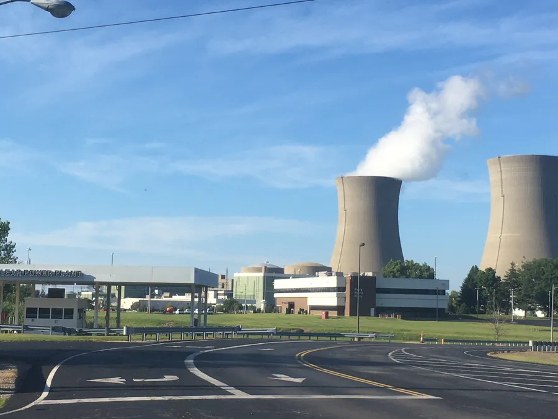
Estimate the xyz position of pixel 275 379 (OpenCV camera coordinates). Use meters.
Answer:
(-0.10, 4.83, 20.53)

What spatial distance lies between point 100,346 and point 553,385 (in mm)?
23151

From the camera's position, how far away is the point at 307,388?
18.2 metres

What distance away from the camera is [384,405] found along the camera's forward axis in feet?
49.9

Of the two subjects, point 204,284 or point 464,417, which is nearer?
point 464,417

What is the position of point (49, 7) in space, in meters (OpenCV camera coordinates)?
(-4.10, -3.61, 12.84)

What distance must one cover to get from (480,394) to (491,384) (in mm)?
3140

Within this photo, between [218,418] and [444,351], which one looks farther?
[444,351]

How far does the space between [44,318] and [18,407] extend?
42.5m

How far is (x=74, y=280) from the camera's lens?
55774 millimetres

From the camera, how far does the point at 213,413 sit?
13546 mm

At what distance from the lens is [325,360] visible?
30.2m

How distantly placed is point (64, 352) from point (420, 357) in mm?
16713

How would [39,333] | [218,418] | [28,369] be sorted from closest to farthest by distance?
1. [218,418]
2. [28,369]
3. [39,333]

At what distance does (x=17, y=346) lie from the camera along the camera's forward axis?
3522 centimetres

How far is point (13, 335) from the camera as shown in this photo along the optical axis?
4709 cm

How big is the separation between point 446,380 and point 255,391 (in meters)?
7.05

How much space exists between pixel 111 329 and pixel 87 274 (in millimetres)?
5952

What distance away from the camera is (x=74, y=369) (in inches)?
877

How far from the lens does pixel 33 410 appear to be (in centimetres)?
1361

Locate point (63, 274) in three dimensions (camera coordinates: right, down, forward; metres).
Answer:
(-15.98, 4.78, 53.33)

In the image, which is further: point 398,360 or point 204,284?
point 204,284

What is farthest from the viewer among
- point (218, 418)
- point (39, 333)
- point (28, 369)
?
point (39, 333)
